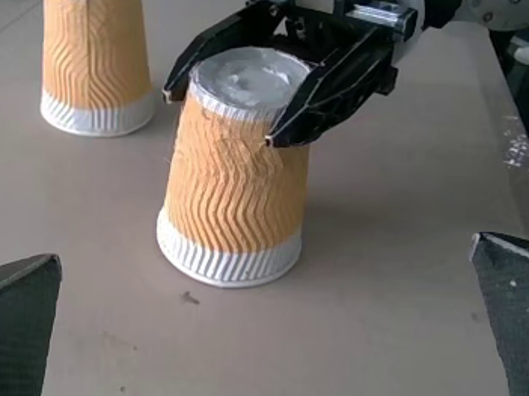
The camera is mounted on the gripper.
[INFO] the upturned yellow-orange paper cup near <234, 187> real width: 6 cm
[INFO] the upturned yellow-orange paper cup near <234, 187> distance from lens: 25 cm
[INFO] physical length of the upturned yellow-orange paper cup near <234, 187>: 10 cm
